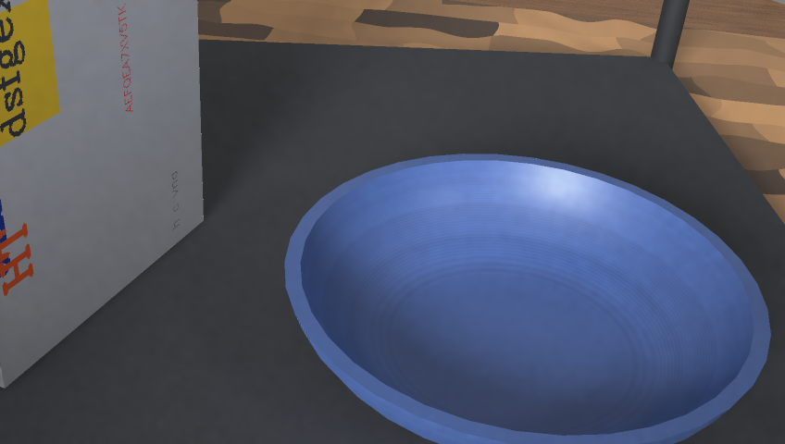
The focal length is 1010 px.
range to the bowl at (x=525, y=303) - 21.6 cm
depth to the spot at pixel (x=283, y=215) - 24.5 cm
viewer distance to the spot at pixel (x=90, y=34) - 18.0 cm
